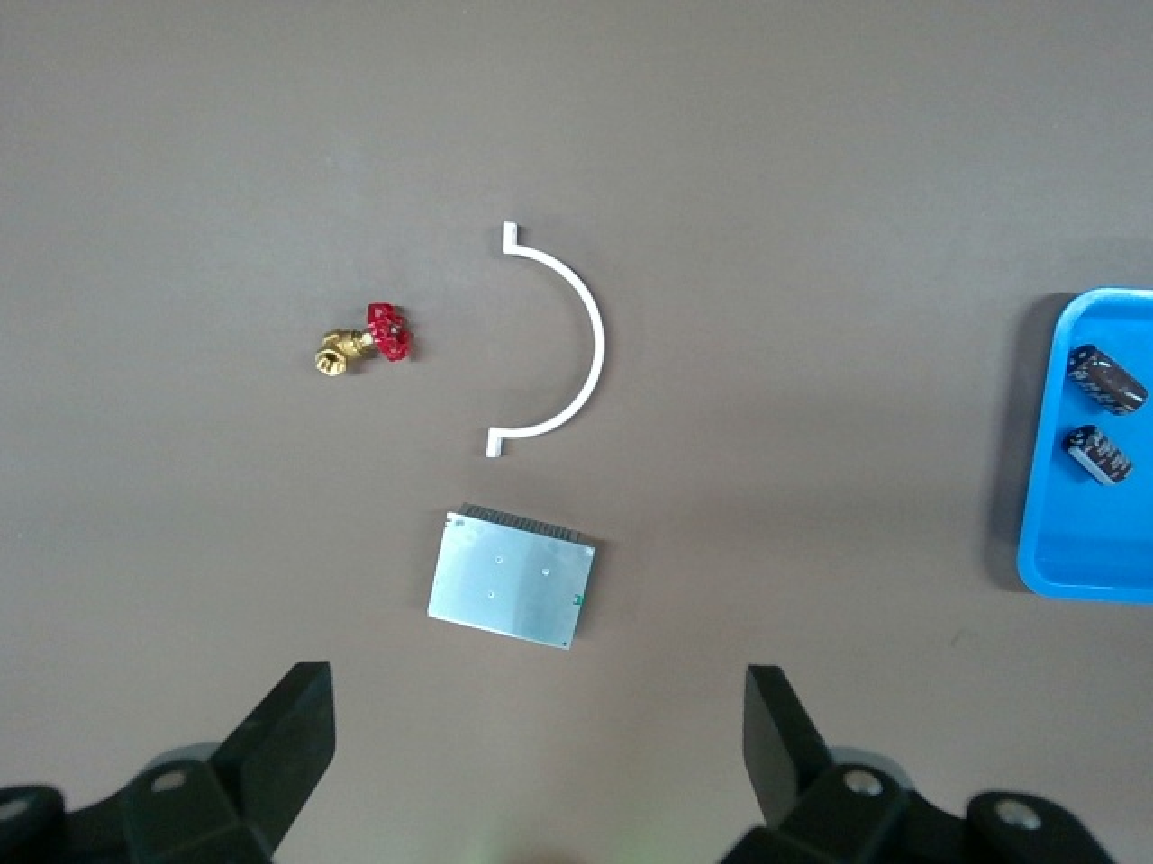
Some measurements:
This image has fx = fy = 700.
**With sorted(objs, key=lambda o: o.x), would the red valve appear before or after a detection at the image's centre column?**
Before.

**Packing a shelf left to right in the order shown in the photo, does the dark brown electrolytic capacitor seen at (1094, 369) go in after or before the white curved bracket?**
After.

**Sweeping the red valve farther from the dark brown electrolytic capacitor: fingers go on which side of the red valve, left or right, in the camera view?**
Right.

